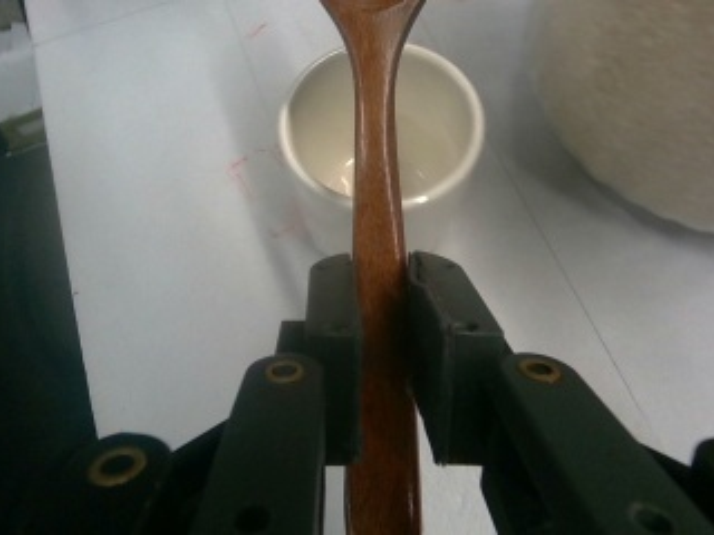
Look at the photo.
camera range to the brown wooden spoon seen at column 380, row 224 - 0.10m
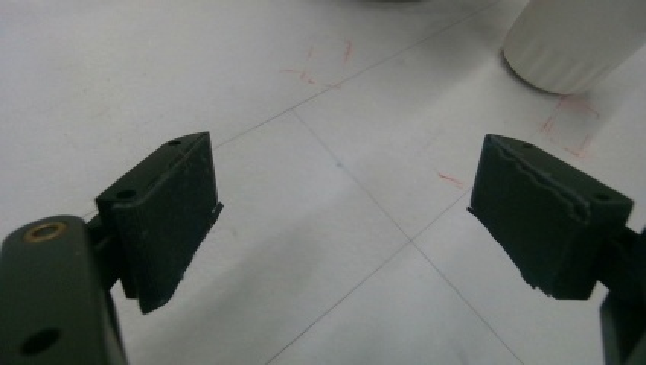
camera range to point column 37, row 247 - 0.06m
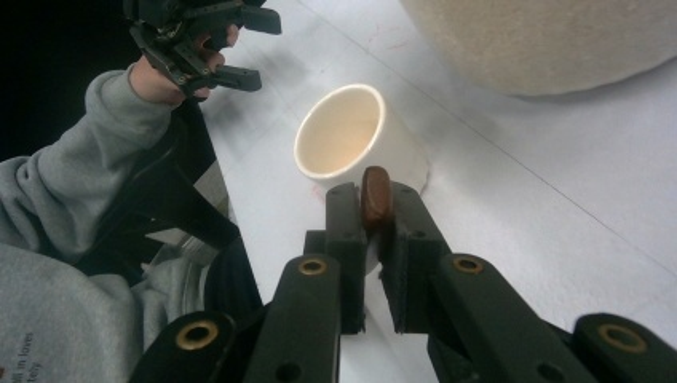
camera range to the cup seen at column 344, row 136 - 0.24m
